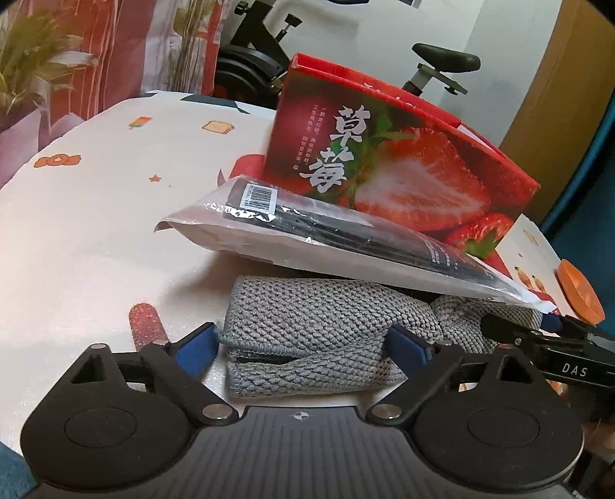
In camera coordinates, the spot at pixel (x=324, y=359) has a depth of 13 cm.
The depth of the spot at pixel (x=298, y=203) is 16 cm.
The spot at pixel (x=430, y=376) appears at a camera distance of 7 cm.
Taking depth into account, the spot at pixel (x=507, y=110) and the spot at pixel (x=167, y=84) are 96 cm apart.
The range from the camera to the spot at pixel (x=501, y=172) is 24 cm.
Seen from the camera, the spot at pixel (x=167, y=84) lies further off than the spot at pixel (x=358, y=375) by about 37 cm.
